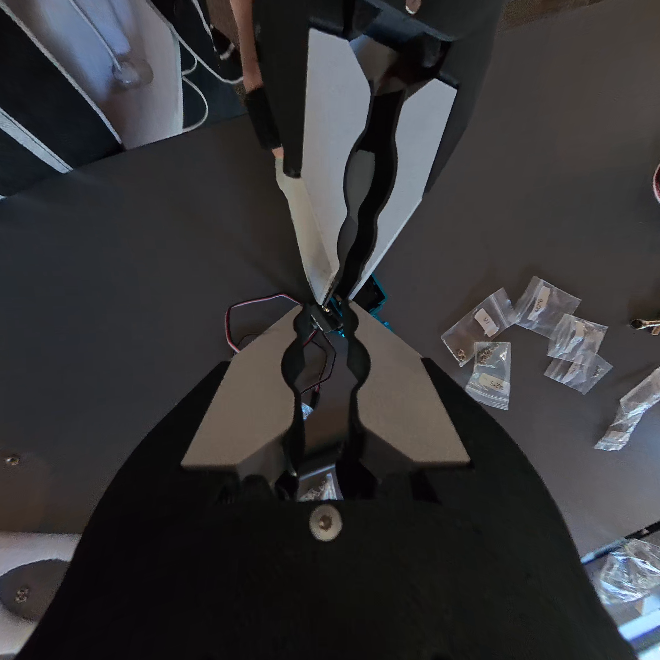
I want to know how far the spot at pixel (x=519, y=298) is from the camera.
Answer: approx. 9.4 inches
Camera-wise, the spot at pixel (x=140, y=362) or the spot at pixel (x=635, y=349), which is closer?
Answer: the spot at pixel (x=140, y=362)
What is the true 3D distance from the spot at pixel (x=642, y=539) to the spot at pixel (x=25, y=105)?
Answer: approx. 28.9 inches
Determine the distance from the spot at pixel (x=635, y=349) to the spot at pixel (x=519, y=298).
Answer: approx. 6.3 inches
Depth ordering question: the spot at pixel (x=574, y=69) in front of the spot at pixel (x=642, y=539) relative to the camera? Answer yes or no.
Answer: yes
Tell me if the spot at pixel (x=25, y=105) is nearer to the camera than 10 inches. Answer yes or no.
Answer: yes
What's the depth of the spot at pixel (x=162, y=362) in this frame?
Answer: approx. 7.9 inches
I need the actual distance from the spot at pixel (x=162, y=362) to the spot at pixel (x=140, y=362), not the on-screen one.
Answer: approx. 0.5 inches
